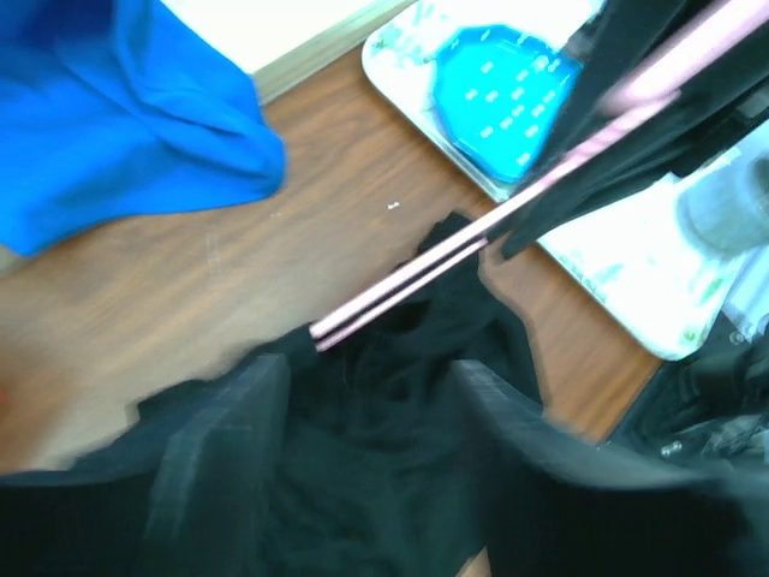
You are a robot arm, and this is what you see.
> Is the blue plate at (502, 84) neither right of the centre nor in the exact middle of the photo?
no
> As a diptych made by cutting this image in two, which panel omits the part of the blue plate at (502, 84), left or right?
left
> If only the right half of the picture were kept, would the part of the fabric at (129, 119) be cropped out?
yes
